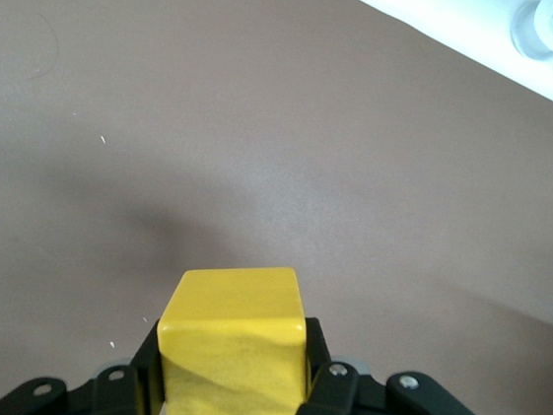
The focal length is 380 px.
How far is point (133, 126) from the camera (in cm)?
32.2
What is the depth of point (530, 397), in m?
0.351
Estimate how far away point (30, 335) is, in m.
0.311
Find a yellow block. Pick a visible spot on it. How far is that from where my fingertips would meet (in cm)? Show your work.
Where the fingertips would meet: pixel (237, 336), depth ≈ 16.4 cm
Yellow block: pixel (231, 328), depth ≈ 12.6 cm
Ahead = object depth - fingertip depth = 12.6 - 16.4 = -3.8 cm
Right of the fingertips ≈ 0.0 cm
Down from the fingertips ≈ -1.7 cm
Distance = √(ahead² + right² + down²) = √((-3.8)² + 0.0² + (-1.7)²) = 4.2 cm
